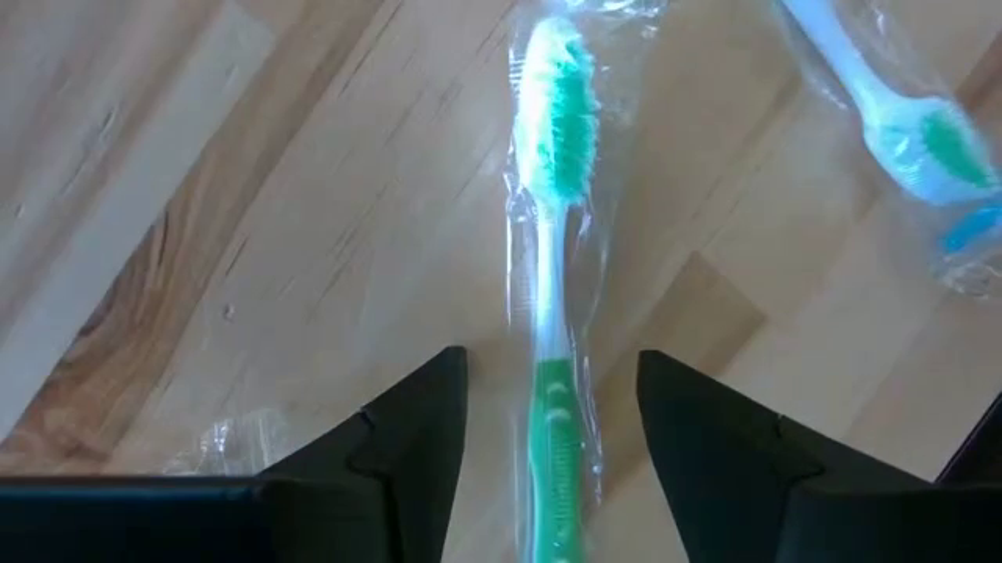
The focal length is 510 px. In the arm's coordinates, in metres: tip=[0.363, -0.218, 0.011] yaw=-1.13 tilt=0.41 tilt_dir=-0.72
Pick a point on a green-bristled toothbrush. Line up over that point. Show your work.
Green-bristled toothbrush: pixel (558, 107)
Where the gripper would land: (551, 373)
Gap right in the picture ≈ -0.002 m
Gap up in the picture ≈ 0.054 m
Picture right, in the arm's axes = (cos(yaw), sin(yaw)) = (cos(-1.13), sin(-1.13)) = (0.427, -0.904)
Picture up, in the arm's axes = (-sin(yaw), cos(yaw)) = (0.904, 0.427)
Move = gap right × picture right + gap up × picture up = -0.002 × (0.427, -0.904) + 0.054 × (0.904, 0.427) = (0.048, 0.025) m
Target = tip + move = (0.363, -0.218) + (0.048, 0.025) = (0.411, -0.193) m
Distance to move = √(0.048² + 0.025²) = 0.054 m
Lined up before moving (within 0.02 m)? 0.054 ≥ 0.02, so no
